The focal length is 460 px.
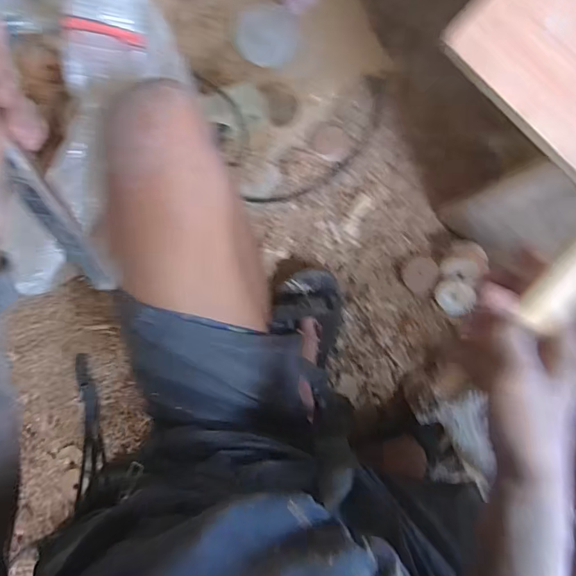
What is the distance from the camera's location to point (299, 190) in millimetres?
697

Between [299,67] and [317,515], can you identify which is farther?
[299,67]

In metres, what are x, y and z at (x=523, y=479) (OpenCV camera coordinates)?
(0.153, 0.124, 0.300)

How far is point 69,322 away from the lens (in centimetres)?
74.1

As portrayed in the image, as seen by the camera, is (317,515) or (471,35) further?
(471,35)

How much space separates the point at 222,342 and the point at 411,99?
1.663ft

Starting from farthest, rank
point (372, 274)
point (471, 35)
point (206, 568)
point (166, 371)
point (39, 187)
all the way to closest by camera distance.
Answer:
1. point (372, 274)
2. point (166, 371)
3. point (471, 35)
4. point (39, 187)
5. point (206, 568)

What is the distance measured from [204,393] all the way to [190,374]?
22 mm

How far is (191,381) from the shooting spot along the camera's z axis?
0.440 metres

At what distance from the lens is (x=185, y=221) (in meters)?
0.419

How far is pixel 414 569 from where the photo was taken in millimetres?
427

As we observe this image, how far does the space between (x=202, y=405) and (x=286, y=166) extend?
0.401m

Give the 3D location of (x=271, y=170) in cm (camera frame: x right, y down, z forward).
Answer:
(-2.6, -17.7, 69.8)

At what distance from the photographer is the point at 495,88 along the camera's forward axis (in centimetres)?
37.6

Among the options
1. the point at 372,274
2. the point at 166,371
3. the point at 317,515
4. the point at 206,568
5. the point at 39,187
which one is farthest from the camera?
the point at 372,274

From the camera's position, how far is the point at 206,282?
429mm

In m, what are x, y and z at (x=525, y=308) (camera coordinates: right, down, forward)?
(0.156, 0.013, 0.304)

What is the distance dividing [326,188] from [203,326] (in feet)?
1.145

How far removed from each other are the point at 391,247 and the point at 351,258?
61 mm

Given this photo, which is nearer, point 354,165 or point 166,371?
point 166,371

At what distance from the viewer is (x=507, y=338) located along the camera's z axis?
0.297 metres

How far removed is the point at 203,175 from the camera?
16.53 inches

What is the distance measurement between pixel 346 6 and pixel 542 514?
2.302 feet
